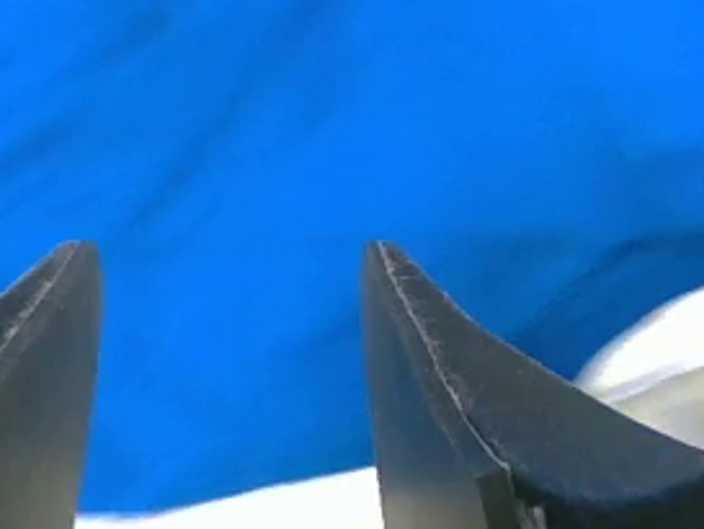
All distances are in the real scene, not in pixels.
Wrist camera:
Prompt: what is distance between the spot at pixel (656,181) and the spot at pixel (385,393)
Response: 247 mm

Prompt: Which is at a greater distance from the camera, the spot at pixel (403,313) or the spot at pixel (269,336)?
Response: the spot at pixel (269,336)

Prompt: what depth is the spot at pixel (656,181) at
Response: 350 mm

Prompt: Distance between the spot at pixel (403,313) and the spot at pixel (238,24) please
Response: 258 mm

Prompt: Next, the distance between the spot at pixel (269,336) and the spot at pixel (599,117).
Response: 143 mm

Prompt: How much distance separates the camera from the spot at pixel (645,352)?
Response: 377 mm

Prompt: what is distance of the spot at pixel (238,24) to the camera
Response: 353 mm

Prompt: From where the camera sits, does the spot at pixel (599,117) lie nearer than the spot at pixel (385,393)? (yes/no)
Response: no

